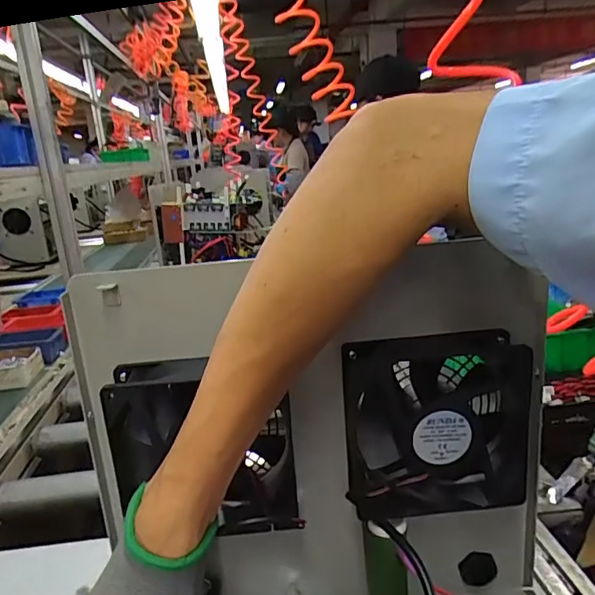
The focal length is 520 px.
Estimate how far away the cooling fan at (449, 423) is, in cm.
36.6
